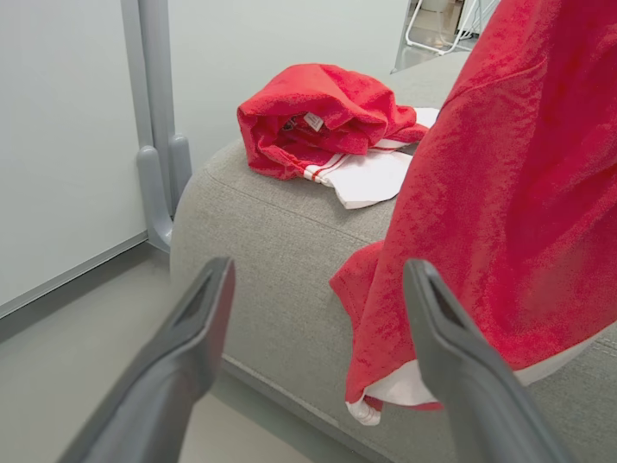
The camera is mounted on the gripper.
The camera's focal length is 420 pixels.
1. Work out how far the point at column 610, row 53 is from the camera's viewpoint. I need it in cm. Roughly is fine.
17 cm.
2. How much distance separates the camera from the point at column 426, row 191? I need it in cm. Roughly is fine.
22 cm.
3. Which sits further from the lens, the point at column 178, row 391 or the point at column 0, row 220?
The point at column 0, row 220.
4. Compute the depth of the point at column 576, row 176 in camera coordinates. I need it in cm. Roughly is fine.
19 cm.
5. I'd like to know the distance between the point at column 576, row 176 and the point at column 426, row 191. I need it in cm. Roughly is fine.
7 cm.
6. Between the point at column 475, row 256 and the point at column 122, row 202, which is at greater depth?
The point at column 122, row 202.
